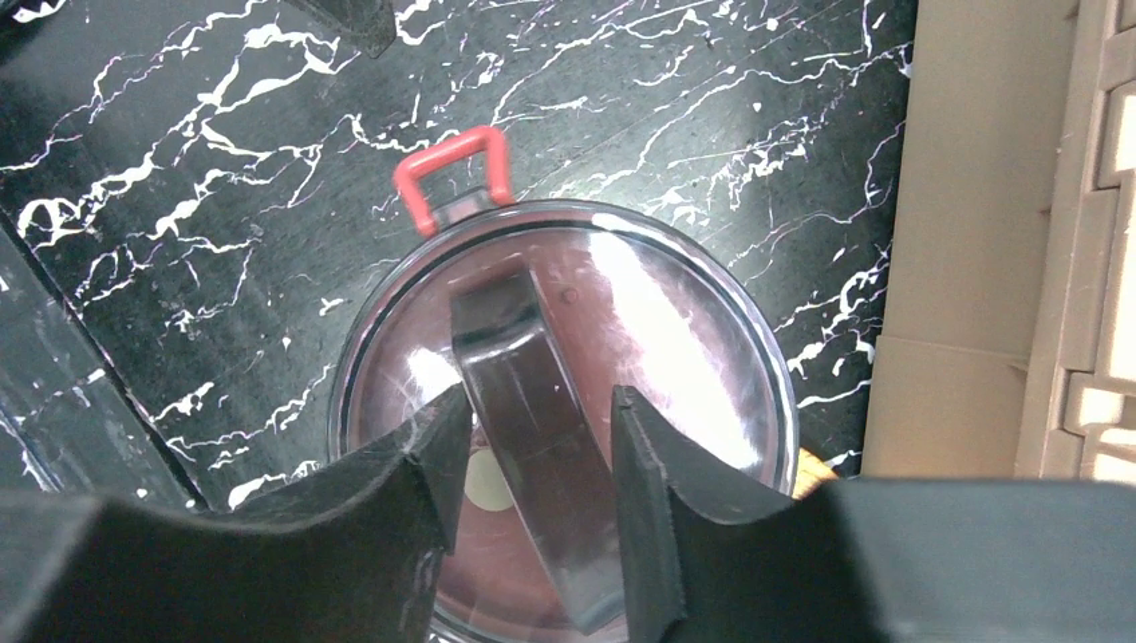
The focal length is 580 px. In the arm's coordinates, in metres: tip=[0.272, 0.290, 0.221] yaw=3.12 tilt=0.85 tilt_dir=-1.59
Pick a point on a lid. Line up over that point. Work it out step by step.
Lid: pixel (632, 314)
Where the gripper would land: (538, 396)
Offset right in the picture ~ 0.027 m
Offset up in the picture ~ 0.021 m
Picture right, in the arm's axes = (cos(yaw), sin(yaw)) = (cos(3.12), sin(3.12)) = (-1.000, 0.022)
Picture up, in the arm's axes = (-sin(yaw), cos(yaw)) = (-0.022, -1.000)
Move = offset right * picture right + offset up * picture up = 0.027 * (-1.000, 0.022) + 0.021 * (-0.022, -1.000) = (-0.027, -0.020) m
Goal = tip + move = (0.272, 0.290) + (-0.027, -0.020) = (0.245, 0.270) m
Distance to move = sqrt((-0.027)**2 + (-0.020)**2) = 0.034 m
Already lined up (within 0.02 m)? 0.034 >= 0.02, so no
